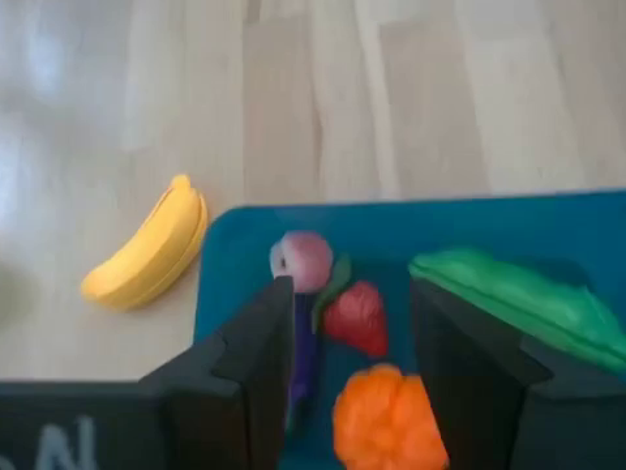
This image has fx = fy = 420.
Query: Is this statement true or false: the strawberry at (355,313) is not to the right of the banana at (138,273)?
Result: False
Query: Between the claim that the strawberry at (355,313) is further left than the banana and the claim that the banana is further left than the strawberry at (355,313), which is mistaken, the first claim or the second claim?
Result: The first claim
